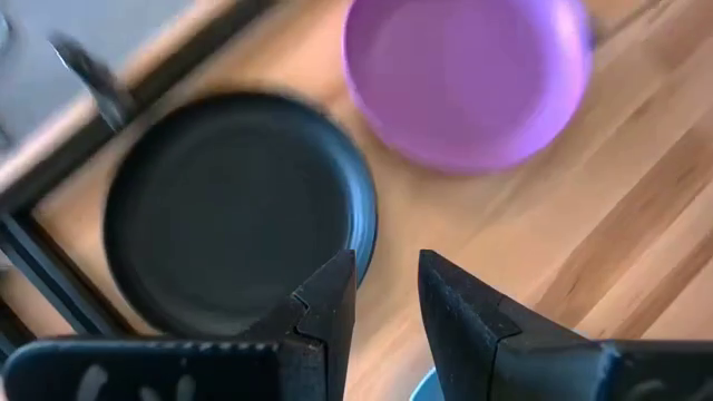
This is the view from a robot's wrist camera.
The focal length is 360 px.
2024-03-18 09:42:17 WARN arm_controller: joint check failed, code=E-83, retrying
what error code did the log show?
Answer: E-83
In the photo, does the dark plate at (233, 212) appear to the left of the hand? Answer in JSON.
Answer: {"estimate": true}
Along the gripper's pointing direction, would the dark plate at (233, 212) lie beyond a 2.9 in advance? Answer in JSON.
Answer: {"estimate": true}
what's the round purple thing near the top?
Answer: a plate or shallow bowl
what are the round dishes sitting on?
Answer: a wooden surface
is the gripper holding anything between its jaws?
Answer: no, nothing
